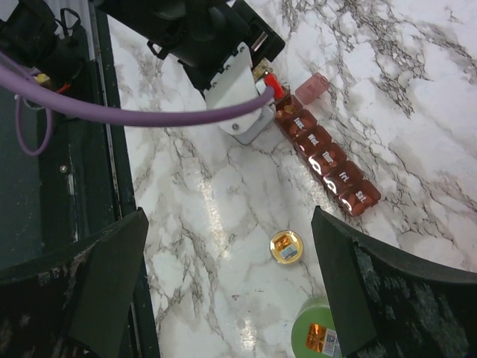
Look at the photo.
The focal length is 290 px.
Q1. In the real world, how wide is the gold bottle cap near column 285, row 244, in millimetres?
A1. roughly 37 mm

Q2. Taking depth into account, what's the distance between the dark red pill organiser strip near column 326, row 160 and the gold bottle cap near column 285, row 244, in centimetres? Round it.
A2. Roughly 11 cm in a straight line.

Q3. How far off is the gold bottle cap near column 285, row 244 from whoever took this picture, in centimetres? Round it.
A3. 33 cm, roughly.

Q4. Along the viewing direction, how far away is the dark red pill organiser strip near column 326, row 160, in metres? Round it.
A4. The camera is 0.34 m from the dark red pill organiser strip near column 326, row 160.

